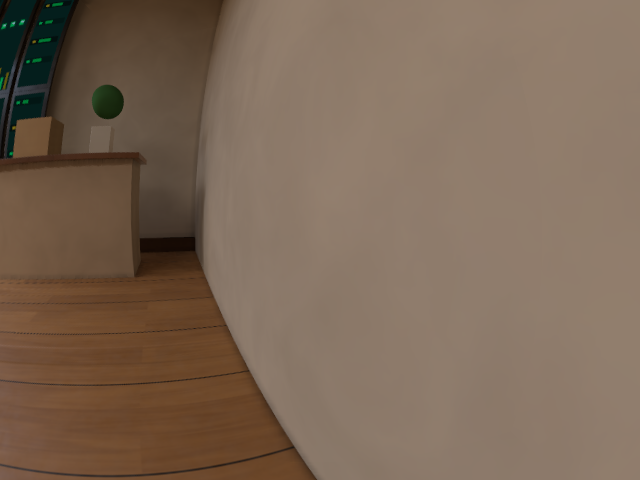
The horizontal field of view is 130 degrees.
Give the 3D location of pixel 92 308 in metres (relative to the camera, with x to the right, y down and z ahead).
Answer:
(-1.247, 0.375, 1.168)

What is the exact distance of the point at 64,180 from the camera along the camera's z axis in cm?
136.6

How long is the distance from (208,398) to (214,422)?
11.3 cm

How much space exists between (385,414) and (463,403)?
133 mm

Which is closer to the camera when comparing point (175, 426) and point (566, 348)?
point (566, 348)

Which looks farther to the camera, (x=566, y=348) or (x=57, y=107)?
(x=57, y=107)

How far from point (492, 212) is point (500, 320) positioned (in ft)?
0.301

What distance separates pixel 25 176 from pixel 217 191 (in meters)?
1.577

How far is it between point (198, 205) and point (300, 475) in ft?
7.598

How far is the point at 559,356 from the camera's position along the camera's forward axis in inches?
5.80

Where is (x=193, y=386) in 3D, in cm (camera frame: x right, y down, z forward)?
(-42.5, 49.2, 79.7)

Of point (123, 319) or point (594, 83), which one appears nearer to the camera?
point (594, 83)

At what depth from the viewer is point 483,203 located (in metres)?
0.214

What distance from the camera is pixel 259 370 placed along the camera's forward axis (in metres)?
0.823

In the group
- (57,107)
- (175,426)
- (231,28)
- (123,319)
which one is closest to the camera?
(175,426)

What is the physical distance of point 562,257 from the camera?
0.501 ft

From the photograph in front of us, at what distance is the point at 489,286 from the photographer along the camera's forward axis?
8.27 inches

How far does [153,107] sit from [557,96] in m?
3.091

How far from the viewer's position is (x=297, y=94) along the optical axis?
532 mm

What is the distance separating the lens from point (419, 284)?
28.2cm

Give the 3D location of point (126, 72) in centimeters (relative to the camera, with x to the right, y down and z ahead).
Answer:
(-196.8, -170.3, 204.6)

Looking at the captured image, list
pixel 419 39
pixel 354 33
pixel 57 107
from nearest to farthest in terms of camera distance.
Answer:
1. pixel 419 39
2. pixel 354 33
3. pixel 57 107

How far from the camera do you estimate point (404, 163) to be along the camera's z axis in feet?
0.969
